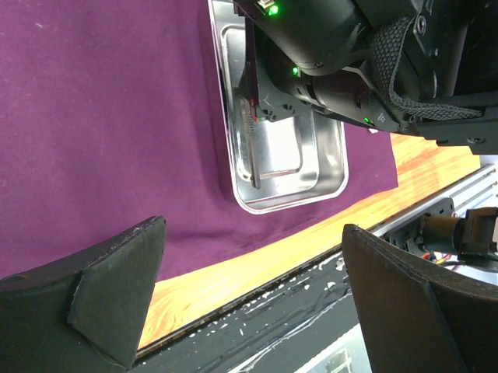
1. I need the distance from the fingertips to the cloth at column 111, row 124. Give it in millimeters.
196mm
